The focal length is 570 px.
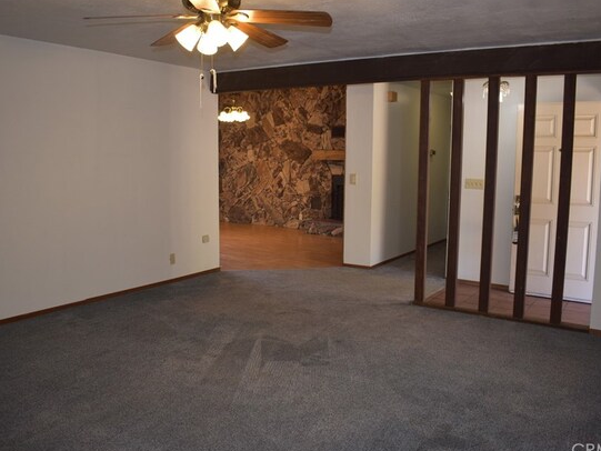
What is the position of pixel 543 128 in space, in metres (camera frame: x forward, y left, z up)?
(5.39, -2.29, 0.91)

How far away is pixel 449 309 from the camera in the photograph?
5109 millimetres

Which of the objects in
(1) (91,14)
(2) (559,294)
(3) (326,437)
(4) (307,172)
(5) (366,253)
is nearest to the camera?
(3) (326,437)

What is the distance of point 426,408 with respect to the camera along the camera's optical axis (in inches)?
126

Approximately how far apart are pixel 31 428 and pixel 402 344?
2474 millimetres

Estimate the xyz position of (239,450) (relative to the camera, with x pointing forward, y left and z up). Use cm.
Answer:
(275, 29, -107)

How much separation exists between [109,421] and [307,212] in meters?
7.29

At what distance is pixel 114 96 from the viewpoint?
5.30m

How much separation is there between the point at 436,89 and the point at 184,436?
625cm

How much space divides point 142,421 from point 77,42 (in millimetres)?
3195

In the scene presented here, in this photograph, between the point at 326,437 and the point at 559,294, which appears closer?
the point at 326,437

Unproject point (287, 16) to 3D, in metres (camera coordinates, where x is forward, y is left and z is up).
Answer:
(2.84, 0.07, 1.04)

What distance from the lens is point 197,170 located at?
6.32m

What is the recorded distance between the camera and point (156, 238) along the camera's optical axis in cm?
587

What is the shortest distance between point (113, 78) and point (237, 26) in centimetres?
259

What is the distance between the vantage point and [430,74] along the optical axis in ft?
16.1

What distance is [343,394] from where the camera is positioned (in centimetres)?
336

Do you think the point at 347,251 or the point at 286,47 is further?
the point at 347,251

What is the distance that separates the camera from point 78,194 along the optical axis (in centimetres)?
507

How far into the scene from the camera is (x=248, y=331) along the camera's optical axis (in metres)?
4.46

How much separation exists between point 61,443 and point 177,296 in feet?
9.04

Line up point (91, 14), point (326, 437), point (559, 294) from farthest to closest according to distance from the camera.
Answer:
point (559, 294) → point (91, 14) → point (326, 437)

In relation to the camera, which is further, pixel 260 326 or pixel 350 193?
pixel 350 193
